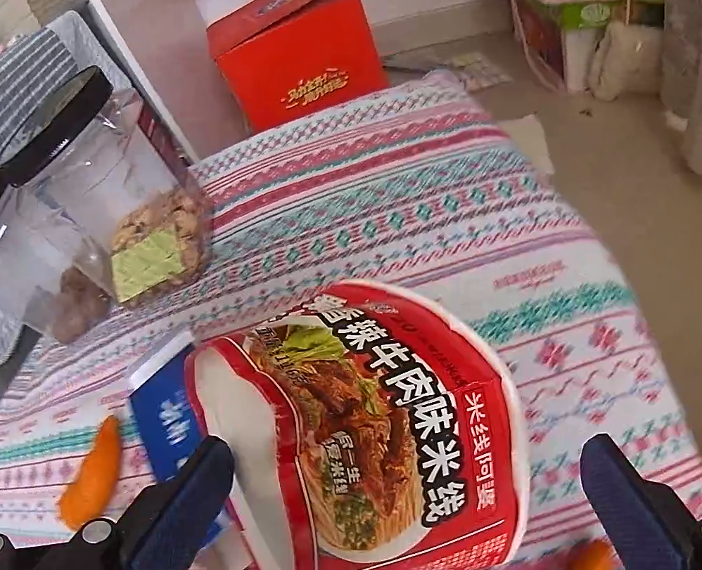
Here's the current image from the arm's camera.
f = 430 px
[INFO] small blue carton (x, y): (162, 418)
[INFO] red noodle cup (x, y): (380, 446)
[INFO] distance camera to the spot at pixel (386, 136): 0.331 m
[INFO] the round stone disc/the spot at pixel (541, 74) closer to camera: round stone disc not found
